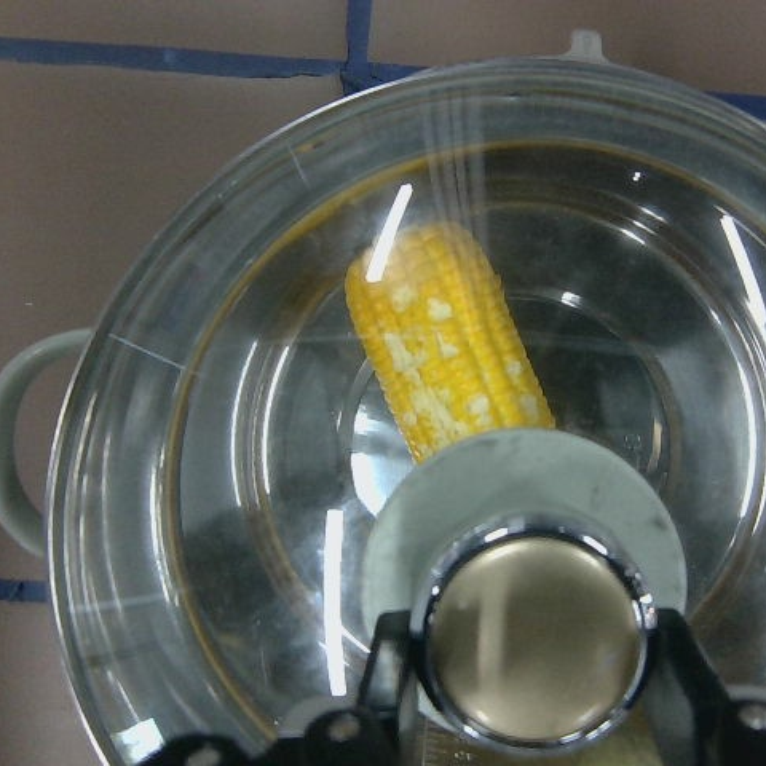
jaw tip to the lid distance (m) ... 0.132
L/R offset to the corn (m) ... 0.020 left
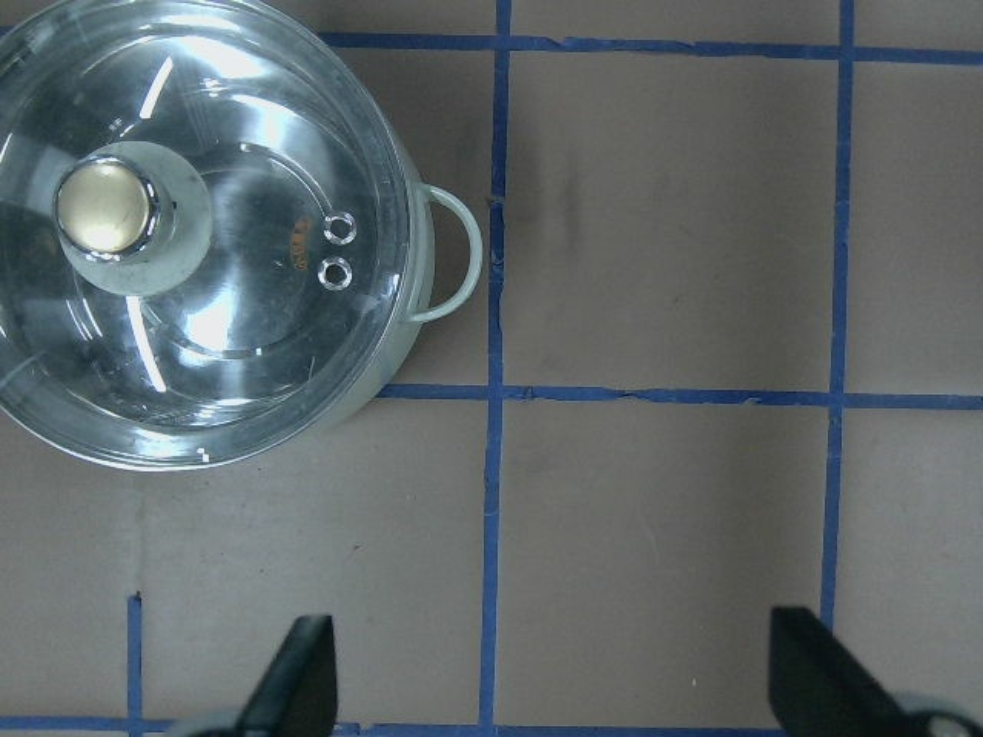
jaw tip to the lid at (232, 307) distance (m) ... 0.304
